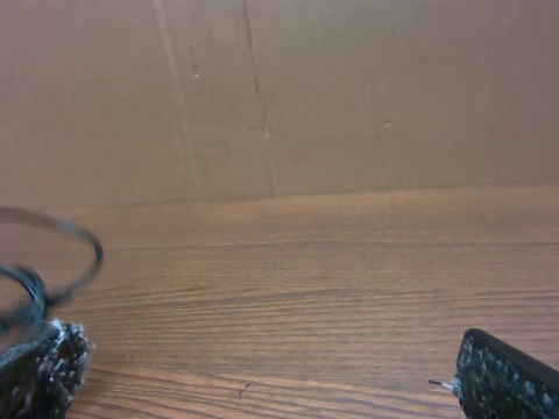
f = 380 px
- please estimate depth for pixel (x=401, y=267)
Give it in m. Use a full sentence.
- The depth of pixel (x=401, y=267) is 0.423 m.
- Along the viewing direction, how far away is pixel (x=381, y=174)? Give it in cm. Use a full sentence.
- Measured from the camera, pixel (x=381, y=174) is 60.8 cm away.
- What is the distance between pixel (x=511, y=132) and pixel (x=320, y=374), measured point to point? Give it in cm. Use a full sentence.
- distance from pixel (x=511, y=132) to pixel (x=320, y=374) is roughly 45.1 cm
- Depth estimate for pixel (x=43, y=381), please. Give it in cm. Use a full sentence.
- Pixel (x=43, y=381) lies at roughly 7.4 cm from the camera.
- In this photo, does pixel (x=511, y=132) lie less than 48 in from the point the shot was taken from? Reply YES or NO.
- YES
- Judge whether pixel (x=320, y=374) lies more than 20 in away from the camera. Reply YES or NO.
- NO
